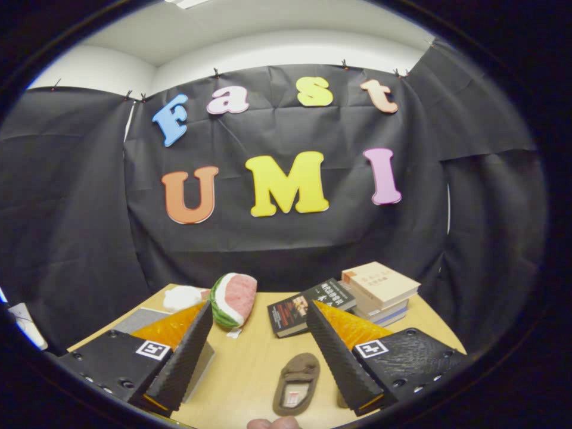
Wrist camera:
Looking at this photo, what's the depth of the spot at (149, 136)?
=> 34 inches
What's the distance from my viewpoint to the spot at (136, 165)?
=> 33 inches
What depth would a depth sensor at the camera report for the watermelon-shaped plush located at (233, 300)?
=> 21 inches
Compared with the spot at (395, 297), is the spot at (236, 175) closer to the camera? Answer yes or no.
=> No
Depth reading at the spot at (108, 235)?
=> 28 inches
Give me the depth of the spot at (423, 264).
=> 33 inches
More than 20 inches between the camera and the spot at (211, 145)? Answer yes or no.
=> Yes
